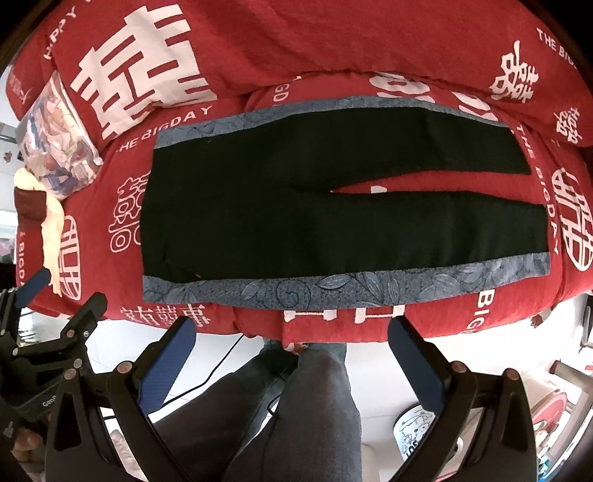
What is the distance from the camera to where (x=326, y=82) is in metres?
0.38

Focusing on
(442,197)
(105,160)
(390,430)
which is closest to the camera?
(442,197)

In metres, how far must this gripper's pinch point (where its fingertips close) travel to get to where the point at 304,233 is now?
0.20

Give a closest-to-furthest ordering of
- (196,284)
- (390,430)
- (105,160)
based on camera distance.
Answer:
1. (196,284)
2. (105,160)
3. (390,430)

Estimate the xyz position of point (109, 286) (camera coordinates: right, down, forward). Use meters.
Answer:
(-0.432, 0.081, 0.411)

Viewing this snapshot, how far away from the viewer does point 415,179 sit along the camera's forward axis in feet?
1.02

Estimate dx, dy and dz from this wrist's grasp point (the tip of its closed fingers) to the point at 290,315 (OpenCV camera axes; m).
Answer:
(-0.002, 0.060, 0.216)

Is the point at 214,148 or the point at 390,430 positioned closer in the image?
the point at 214,148

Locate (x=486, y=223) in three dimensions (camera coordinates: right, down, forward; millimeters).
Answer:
(314, -47, 267)

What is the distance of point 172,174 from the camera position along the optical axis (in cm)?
37.8

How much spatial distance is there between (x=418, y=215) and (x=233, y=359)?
835mm

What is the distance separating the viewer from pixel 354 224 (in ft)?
1.01

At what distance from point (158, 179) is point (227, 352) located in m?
0.71

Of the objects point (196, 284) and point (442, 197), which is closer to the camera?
point (442, 197)

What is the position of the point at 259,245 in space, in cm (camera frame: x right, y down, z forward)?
(-4.6, -1.0, 33.3)

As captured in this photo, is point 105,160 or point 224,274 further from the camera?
point 105,160

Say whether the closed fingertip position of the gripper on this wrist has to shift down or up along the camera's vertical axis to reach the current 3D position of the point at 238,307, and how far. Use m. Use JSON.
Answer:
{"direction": "down", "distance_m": 0.057}

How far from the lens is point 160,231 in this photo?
1.199 ft

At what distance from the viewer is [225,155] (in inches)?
14.63

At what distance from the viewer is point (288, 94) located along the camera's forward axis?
388mm

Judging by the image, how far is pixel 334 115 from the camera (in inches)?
13.76

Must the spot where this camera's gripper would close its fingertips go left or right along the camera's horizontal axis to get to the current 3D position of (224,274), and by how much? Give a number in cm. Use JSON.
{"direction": "left", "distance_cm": 10.4}

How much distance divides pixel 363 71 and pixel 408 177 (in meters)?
0.28

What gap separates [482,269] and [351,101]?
371 millimetres

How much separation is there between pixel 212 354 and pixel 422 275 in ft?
2.80

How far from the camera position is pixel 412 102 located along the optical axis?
32.5 centimetres

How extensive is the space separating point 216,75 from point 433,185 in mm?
450
